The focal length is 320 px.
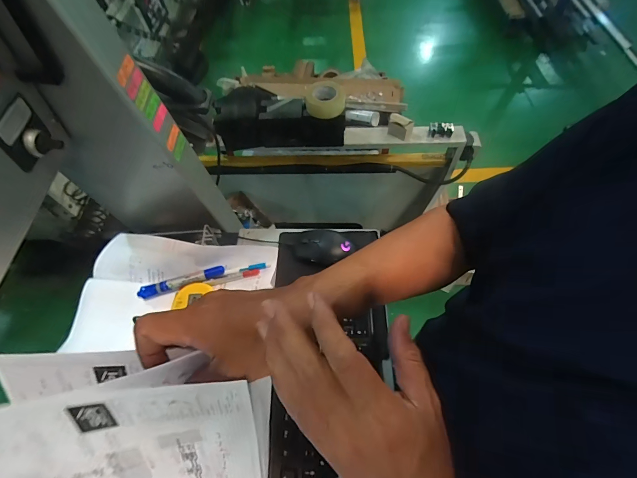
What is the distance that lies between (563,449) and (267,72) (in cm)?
151.2

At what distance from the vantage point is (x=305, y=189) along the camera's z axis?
151.4 centimetres

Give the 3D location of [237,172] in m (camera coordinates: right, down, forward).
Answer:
(-0.346, -0.286, 1.376)

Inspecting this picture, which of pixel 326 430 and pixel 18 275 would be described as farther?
pixel 18 275

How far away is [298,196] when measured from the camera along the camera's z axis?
1573mm

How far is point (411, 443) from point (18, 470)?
0.299m

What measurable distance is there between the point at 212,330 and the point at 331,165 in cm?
112.8

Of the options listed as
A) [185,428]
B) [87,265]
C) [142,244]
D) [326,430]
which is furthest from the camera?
[87,265]

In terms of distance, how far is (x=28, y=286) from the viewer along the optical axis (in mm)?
1776

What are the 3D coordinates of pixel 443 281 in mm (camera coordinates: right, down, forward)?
(148, 50, 379)

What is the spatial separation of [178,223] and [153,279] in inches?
4.61

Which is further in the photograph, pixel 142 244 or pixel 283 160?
pixel 283 160

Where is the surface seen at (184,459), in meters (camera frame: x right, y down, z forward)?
(-0.125, 0.204, 0.310)

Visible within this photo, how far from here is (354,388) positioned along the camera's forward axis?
20.7 cm

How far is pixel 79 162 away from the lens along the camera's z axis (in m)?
0.470

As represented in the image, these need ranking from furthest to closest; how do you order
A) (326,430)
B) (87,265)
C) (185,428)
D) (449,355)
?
(87,265), (449,355), (185,428), (326,430)

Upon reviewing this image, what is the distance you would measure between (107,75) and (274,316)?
335 mm

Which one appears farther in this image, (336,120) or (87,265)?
(87,265)

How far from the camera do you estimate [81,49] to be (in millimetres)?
326

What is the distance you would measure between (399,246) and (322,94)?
2.881ft

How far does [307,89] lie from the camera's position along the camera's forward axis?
4.503 ft

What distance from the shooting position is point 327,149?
1.313 meters

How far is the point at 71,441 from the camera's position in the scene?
0.849ft
